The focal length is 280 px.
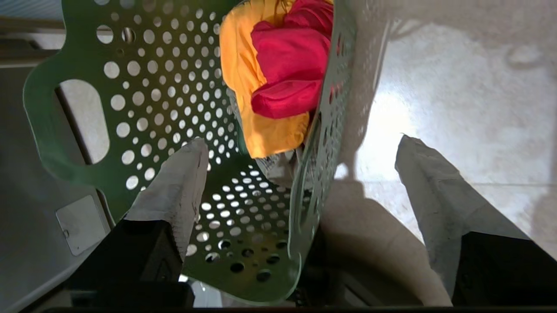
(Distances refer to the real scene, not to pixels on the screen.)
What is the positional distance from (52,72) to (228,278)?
0.992ft

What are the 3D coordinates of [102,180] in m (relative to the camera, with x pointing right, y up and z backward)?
(-0.227, -0.027, -0.353)

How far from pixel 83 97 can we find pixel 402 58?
2.646ft

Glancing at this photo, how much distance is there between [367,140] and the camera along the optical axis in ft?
1.681

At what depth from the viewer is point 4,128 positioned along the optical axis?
0.707 meters

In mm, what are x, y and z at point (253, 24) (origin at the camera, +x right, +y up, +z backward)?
(-39, 189, -389)

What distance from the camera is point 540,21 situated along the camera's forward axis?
14.36 inches

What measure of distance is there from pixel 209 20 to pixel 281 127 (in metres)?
0.211

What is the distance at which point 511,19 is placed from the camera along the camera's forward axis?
1.227ft

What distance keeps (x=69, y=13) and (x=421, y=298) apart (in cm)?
73.0

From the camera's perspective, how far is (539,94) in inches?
15.53

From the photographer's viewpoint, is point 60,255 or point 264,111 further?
point 60,255

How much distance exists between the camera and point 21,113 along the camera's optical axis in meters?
0.740

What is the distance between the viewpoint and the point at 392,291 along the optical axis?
57.0 cm

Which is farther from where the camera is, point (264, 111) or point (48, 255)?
point (48, 255)

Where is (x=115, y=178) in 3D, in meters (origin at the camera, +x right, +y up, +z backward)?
(-0.218, -0.024, -0.368)

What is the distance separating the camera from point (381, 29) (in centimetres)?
43.9

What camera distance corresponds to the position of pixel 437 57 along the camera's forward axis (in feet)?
1.380

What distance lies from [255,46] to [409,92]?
262 mm

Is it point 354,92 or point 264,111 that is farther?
point 354,92

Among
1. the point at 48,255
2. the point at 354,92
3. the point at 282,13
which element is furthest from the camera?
the point at 48,255

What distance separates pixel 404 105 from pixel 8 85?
0.957 meters

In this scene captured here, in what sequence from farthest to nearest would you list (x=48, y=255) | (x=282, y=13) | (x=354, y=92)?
(x=48, y=255) → (x=354, y=92) → (x=282, y=13)
